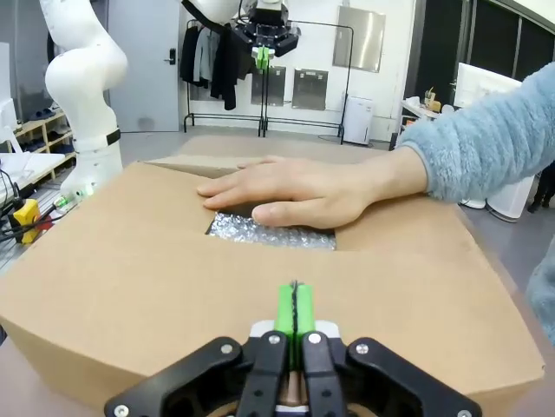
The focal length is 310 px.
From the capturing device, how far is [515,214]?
2372 mm

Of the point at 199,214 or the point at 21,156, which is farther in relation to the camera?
the point at 21,156

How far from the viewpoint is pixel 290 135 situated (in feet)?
12.974

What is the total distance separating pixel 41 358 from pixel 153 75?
3.963m

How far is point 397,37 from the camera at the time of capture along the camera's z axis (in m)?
3.293

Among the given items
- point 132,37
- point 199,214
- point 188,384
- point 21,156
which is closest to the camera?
point 188,384

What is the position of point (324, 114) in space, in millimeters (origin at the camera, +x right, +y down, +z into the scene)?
(621, -1332, 3875)

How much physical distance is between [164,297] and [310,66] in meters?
3.953

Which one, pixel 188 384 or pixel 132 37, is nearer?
pixel 188 384

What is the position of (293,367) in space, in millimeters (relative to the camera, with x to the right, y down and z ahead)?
(6, 55, 104)

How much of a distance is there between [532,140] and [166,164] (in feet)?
1.458

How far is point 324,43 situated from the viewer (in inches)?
134.26

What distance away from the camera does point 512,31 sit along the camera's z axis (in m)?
2.987

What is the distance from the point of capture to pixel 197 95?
12.390 ft

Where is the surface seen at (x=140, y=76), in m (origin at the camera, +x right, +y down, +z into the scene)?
(-1.727, -1.758, 3.349)

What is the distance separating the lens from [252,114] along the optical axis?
390.6 cm

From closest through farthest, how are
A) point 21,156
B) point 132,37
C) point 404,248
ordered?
point 404,248, point 21,156, point 132,37

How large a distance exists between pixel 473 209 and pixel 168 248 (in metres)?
3.061

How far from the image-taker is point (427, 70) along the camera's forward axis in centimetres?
346.5

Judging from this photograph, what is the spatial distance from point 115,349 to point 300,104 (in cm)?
402.0

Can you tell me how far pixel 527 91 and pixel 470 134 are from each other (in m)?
0.141

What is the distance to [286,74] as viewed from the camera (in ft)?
11.937
